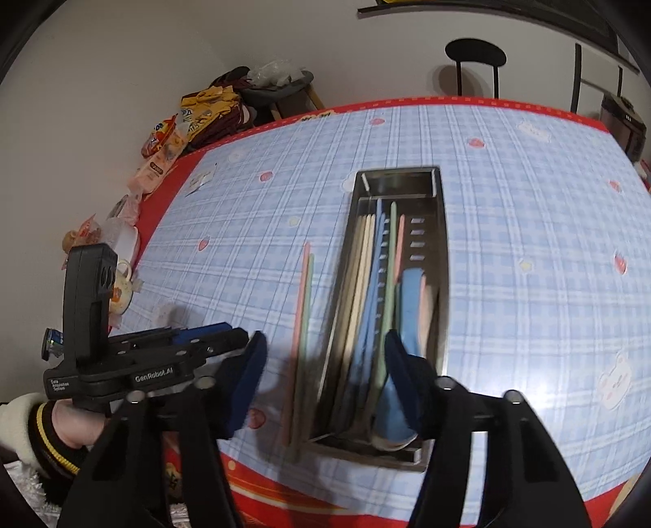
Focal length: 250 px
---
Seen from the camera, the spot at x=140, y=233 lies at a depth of 54.7 centimetres.
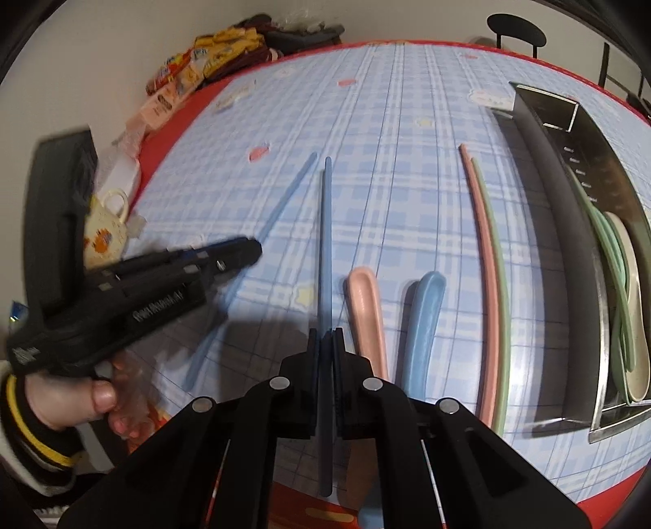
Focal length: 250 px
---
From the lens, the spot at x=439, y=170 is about 16.8 centimetres away.
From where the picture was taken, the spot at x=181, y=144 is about 34.7 centimetres away.
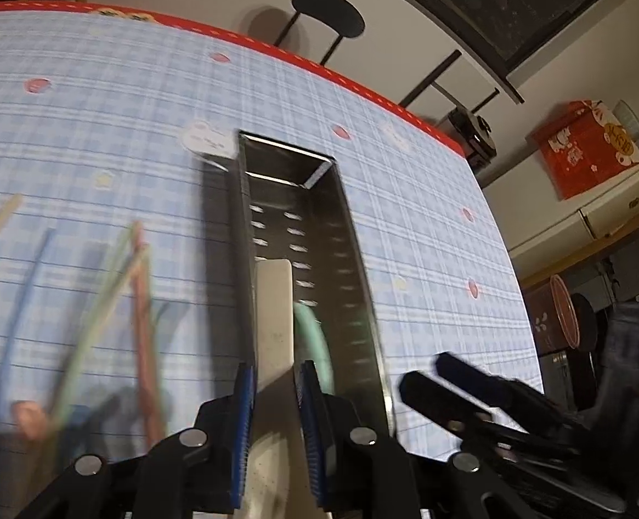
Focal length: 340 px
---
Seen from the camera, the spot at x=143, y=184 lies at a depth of 22.6 centimetres.
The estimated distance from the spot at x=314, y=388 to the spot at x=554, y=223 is 186.4 centimetres.
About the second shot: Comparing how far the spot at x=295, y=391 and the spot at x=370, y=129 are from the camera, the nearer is the spot at x=295, y=391.
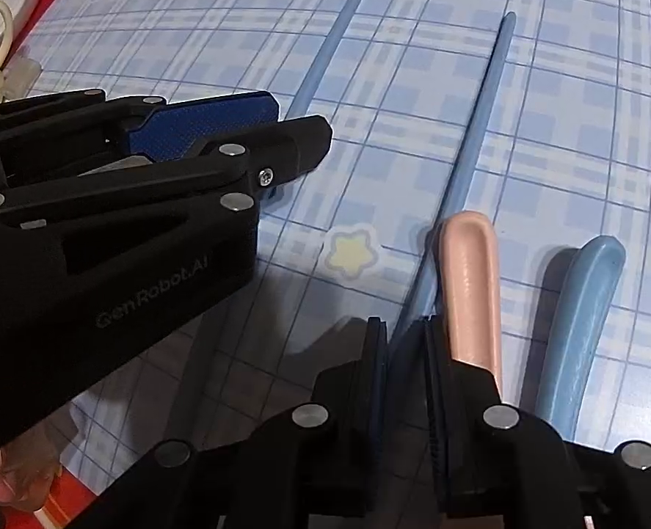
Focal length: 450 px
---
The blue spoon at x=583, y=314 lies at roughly 10.7 centimetres from the camera.
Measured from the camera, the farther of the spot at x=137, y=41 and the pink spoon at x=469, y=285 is the spot at x=137, y=41.
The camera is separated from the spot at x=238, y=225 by 8.6 centimetres.
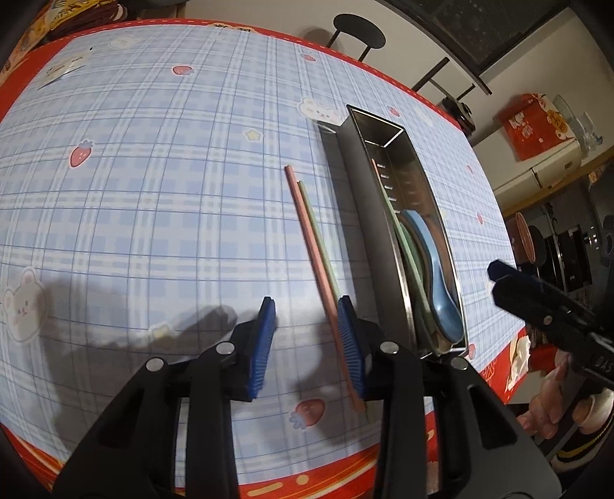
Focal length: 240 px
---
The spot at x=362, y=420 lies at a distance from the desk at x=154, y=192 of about 25.4 centimetres.
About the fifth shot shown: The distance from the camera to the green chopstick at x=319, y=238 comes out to 19.8 centimetres.
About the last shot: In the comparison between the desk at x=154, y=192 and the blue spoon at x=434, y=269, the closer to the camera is the desk.
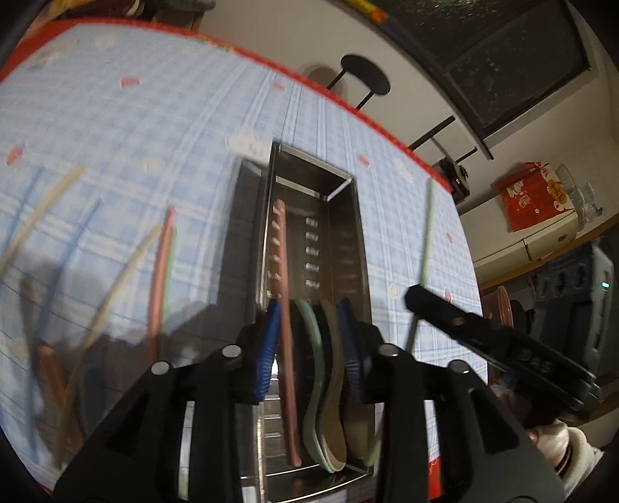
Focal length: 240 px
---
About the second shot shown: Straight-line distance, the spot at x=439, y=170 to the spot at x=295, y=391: 17.9 centimetres.
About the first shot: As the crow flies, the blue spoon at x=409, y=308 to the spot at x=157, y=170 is 87.7 centimetres.
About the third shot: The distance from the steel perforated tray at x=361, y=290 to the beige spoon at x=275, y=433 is 15.4 centimetres.
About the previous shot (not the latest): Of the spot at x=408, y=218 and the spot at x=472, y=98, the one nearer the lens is the spot at x=408, y=218.
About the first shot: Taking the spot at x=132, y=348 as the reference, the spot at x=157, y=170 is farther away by 50.2 centimetres.
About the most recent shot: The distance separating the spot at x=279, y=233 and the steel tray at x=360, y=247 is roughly 7.2 centimetres.
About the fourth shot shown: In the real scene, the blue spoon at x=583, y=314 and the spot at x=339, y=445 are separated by 7.5 centimetres, point to point.
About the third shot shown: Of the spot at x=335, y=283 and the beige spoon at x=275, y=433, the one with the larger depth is the spot at x=335, y=283.
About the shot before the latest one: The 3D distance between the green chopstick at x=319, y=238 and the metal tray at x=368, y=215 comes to 5.4 centimetres.
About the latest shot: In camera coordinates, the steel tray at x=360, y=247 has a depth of 20.4 centimetres.
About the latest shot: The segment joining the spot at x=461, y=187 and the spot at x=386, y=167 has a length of 101.1 centimetres.
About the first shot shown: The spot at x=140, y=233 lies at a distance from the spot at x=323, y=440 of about 67.4 centimetres.
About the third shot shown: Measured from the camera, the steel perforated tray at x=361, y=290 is 24.9 centimetres away.
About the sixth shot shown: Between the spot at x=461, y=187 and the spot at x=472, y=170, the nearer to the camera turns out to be the spot at x=461, y=187.
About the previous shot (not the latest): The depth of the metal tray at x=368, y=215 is 21.3 centimetres.
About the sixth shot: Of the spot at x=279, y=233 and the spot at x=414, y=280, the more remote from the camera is the spot at x=414, y=280.
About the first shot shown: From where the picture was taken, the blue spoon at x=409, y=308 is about 18.8 centimetres away.
